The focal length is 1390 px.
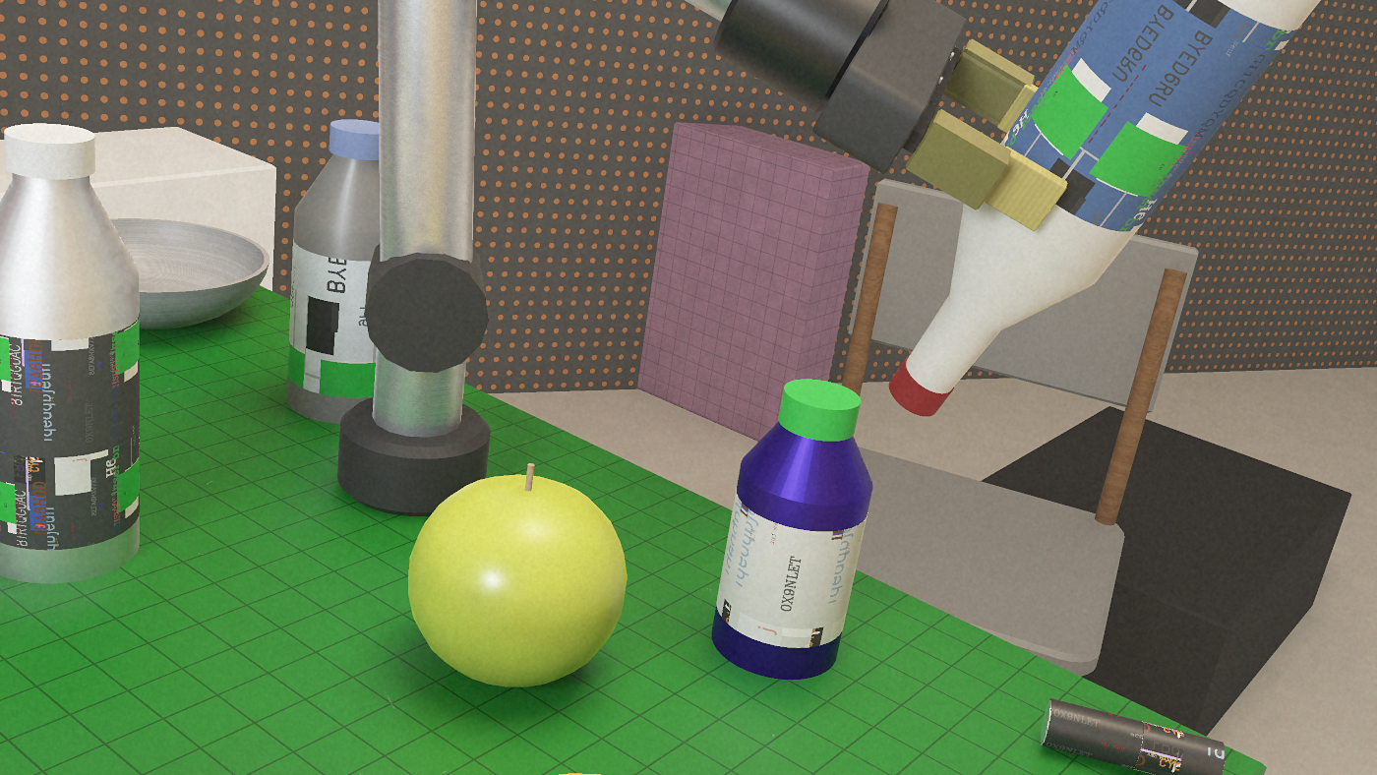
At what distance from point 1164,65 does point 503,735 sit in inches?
14.95

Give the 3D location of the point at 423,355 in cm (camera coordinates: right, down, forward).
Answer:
(-11.6, -1.4, 60.7)

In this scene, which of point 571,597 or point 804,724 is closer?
point 571,597

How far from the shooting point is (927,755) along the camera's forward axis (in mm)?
520

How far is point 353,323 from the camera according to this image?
0.694 meters

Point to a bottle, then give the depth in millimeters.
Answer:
(1107, 156), 609 millimeters

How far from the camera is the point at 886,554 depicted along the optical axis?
1716 mm

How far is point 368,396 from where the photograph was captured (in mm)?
713

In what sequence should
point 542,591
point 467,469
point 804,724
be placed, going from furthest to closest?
point 467,469, point 804,724, point 542,591

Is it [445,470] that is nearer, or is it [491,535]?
[491,535]

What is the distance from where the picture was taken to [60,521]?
0.533 metres

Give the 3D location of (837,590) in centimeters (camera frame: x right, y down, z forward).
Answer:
(5.8, 8.0, 54.6)

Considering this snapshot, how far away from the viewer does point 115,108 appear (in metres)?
2.625

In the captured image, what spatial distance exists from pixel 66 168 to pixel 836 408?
0.293m

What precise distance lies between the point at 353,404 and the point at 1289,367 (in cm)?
405.5

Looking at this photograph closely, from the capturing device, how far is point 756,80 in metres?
3.136

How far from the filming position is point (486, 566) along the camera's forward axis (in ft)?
1.589

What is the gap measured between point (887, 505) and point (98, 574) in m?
1.391
